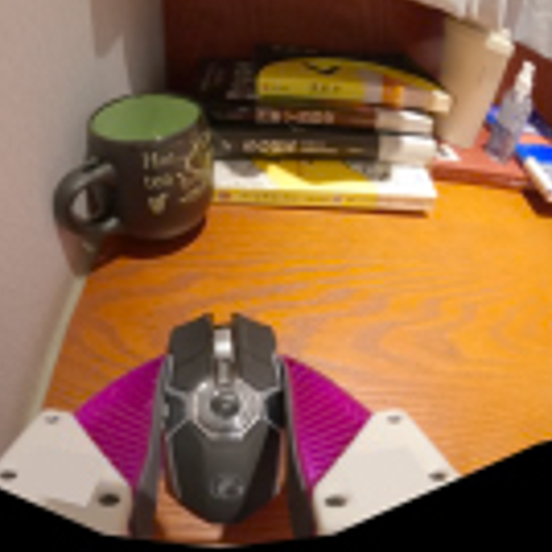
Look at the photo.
How big is the depth gap between the spot at pixel 315,434 and the spot at pixel 14,471? A rough figure will do.
Answer: Roughly 4 centimeters.
Along the viewing direction, how far away is the spot at pixel 92,257? A rough figure will do.
Answer: Roughly 25 centimeters.
Estimate the camera's range to the spot at pixel 401,133. A rough figure will do.
Answer: Roughly 32 centimeters.
The spot at pixel 294,331 — depth? A rough figure will do.
Answer: Roughly 24 centimeters.
Give me the depth of the spot at pixel 273,249. A rough figure will do.
Answer: Roughly 28 centimeters.
Find the distance between the spot at pixel 80,269 and the camera. A rough figure will do.
Answer: Roughly 24 centimeters.
Q: distance between the spot at pixel 80,269 and the spot at pixel 401,133? A rough figure will do.
Answer: Roughly 31 centimeters.
